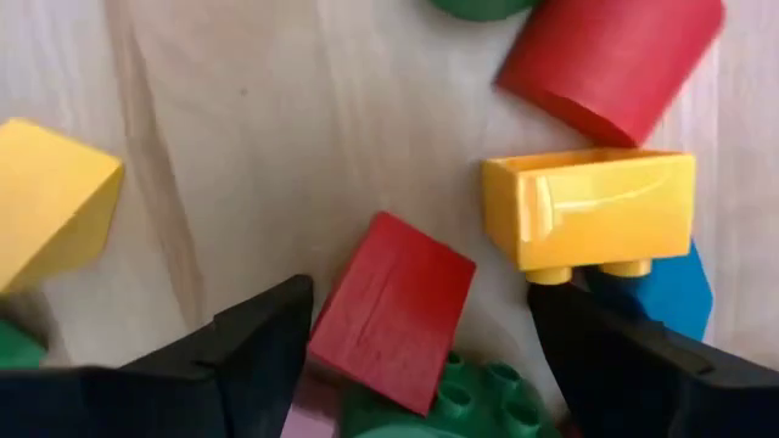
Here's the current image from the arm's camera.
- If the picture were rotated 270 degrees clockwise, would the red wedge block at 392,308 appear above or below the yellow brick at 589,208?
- below
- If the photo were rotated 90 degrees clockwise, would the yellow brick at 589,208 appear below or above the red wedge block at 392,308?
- below
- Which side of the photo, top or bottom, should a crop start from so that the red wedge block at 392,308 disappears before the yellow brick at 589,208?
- bottom
